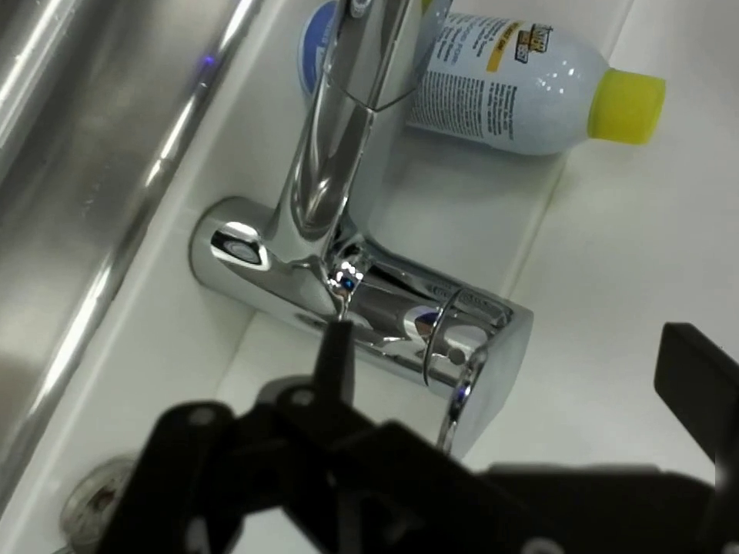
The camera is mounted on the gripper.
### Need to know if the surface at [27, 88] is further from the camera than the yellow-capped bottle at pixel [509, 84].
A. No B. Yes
B

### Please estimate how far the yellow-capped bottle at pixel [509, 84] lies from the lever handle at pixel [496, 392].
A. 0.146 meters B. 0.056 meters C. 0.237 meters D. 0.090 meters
A

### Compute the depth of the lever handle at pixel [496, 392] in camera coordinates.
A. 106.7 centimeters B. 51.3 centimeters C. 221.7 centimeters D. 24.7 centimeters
D

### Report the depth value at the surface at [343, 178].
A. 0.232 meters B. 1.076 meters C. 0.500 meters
A

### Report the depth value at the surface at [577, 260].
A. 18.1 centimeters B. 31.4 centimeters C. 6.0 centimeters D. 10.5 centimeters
B

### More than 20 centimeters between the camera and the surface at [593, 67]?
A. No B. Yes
B

